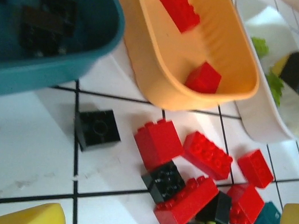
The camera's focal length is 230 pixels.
(1) Is the single black square brick seen at (98, 128) leftward or rightward of the gripper? Format: JSON
Solution: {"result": "left"}
(2) Is the gripper going to be short of the single black square brick seen at (98, 128) even after moving 0.2 m in the direction it points? Format: JSON
Solution: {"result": false}
